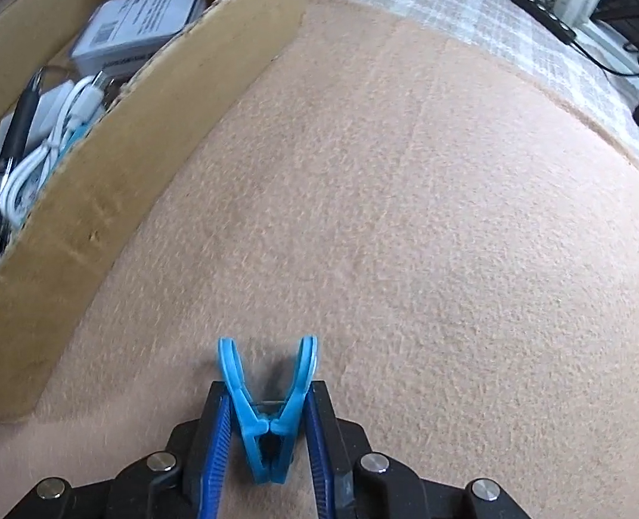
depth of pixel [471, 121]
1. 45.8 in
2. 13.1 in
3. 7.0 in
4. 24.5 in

3

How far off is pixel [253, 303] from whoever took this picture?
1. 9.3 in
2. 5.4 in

2

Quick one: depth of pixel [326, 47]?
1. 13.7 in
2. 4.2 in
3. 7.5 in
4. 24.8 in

3

